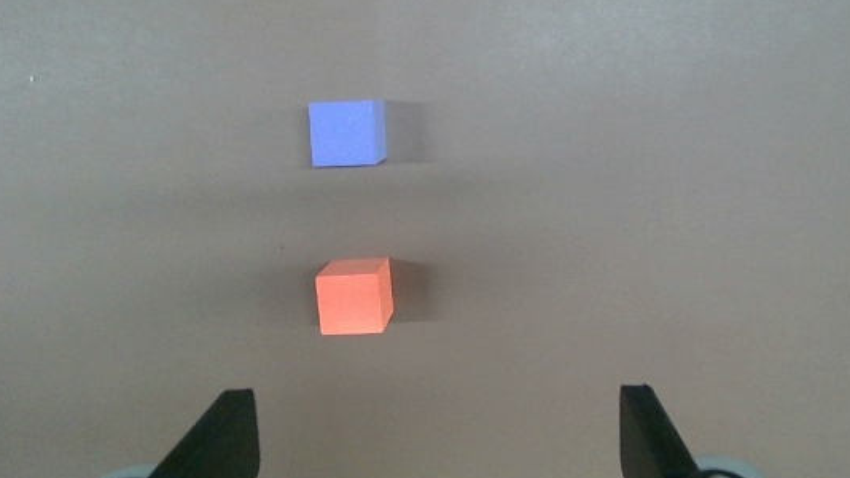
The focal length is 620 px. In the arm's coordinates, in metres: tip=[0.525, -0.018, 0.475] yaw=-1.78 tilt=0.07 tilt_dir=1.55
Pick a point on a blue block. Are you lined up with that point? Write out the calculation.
Blue block: at (346, 129)
Spot straight below the gripper: (495, 171)
Gap right in the picture ≈ -0.137 m
Gap up in the picture ≈ 0.048 m
Picture right, in the arm's axes = (cos(yaw), sin(yaw)) = (cos(-1.78), sin(-1.78)) = (-0.208, -0.978)
Picture up, in the arm's axes = (-sin(yaw), cos(yaw)) = (0.978, -0.208)
Move = gap right × picture right + gap up × picture up = -0.137 × (-0.208, -0.978) + 0.048 × (0.978, -0.208) = (0.075, 0.124) m
Target = tip + move = (0.525, -0.018) + (0.075, 0.124) = (0.600, 0.106) m
Length of the move = √(0.075² + 0.124²) = 0.145 m
Lined up (within 0.02 m)? 0.145 ≥ 0.02, so no
